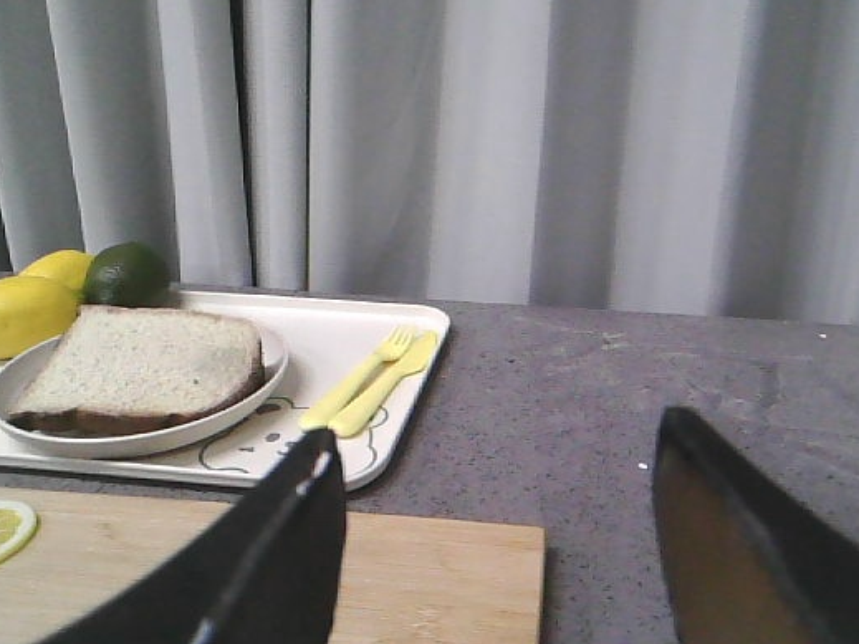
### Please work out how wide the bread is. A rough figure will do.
~14 centimeters

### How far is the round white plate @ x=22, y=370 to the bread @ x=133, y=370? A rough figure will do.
~10 centimeters

